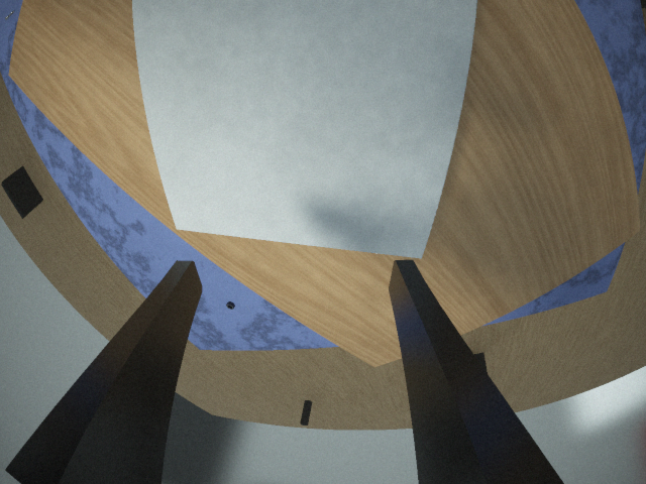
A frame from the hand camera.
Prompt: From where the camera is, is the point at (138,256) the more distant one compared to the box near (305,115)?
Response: Yes.

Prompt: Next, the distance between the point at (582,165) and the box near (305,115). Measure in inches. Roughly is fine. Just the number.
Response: 9

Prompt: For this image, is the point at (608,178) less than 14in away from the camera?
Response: Yes.

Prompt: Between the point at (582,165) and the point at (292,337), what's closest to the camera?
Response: point at (582,165)

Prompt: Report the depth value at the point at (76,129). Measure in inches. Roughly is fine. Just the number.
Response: 8

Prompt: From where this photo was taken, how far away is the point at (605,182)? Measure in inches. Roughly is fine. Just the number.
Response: 7

